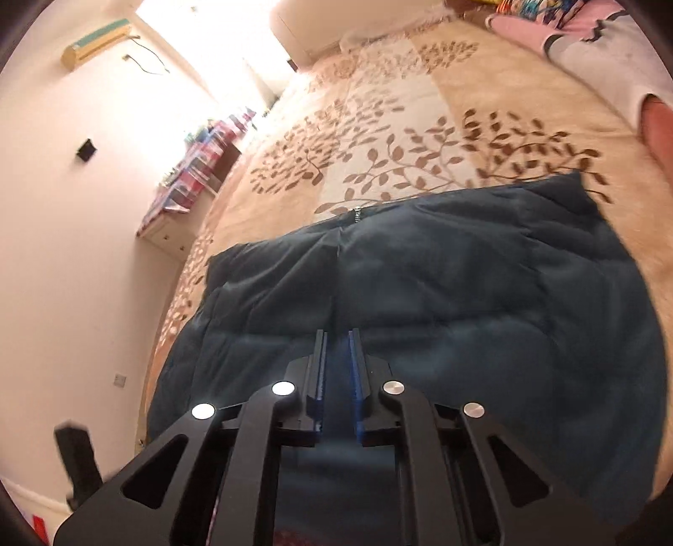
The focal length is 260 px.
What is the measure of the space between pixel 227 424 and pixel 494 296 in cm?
15.7

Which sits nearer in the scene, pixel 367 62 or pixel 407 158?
pixel 407 158

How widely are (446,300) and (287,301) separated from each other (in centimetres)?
13.1

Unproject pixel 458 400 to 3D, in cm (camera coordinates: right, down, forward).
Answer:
(6.8, 7.1, 12.1)

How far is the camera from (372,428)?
0.205 ft

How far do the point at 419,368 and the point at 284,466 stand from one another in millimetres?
120

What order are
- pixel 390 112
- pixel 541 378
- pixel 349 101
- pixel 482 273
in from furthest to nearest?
pixel 349 101 > pixel 390 112 > pixel 482 273 > pixel 541 378

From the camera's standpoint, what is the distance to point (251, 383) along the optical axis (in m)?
0.197

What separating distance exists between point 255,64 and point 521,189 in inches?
136.19

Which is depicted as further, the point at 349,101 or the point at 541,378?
the point at 349,101

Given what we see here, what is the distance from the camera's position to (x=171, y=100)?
61.75 inches

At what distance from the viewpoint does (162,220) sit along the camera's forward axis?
4.083ft

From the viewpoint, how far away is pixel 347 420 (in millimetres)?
149

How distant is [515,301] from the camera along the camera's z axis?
13.4cm

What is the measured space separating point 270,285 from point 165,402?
0.690 ft

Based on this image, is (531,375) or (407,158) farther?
(407,158)

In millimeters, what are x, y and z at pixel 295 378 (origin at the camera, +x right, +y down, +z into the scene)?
(-14, 37, 85)

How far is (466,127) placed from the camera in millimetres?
328

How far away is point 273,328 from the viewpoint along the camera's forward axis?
0.217 metres

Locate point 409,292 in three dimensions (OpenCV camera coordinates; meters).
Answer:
(0.049, 0.013, 0.171)

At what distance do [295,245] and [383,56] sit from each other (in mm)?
956

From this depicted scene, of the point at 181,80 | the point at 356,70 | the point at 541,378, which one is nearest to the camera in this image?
the point at 541,378

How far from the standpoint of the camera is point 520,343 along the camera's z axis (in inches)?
4.74
